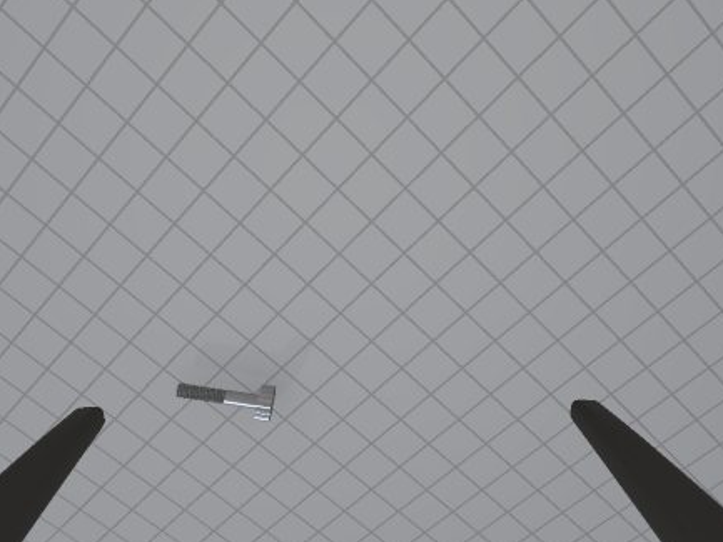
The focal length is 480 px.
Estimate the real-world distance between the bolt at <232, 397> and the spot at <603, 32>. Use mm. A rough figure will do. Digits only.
156
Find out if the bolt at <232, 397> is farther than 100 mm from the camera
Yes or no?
Yes.
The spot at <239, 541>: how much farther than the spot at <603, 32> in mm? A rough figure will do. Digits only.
58
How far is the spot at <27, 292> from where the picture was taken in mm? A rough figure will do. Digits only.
155
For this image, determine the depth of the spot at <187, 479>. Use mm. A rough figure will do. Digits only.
180
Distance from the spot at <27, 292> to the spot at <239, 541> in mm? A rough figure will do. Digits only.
123
